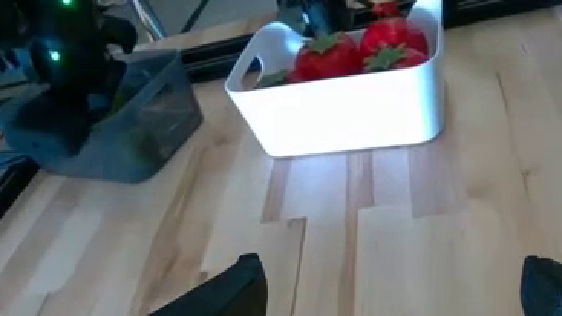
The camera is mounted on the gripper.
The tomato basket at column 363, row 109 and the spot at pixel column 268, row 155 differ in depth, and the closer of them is the tomato basket at column 363, row 109.
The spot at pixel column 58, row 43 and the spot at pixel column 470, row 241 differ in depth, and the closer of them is the spot at pixel column 470, row 241.
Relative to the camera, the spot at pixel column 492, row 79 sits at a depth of 48 centimeters.
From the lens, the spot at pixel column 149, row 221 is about 49 centimeters away.
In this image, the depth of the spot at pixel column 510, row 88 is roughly 46 centimeters.
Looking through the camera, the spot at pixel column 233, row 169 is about 51 centimeters away.
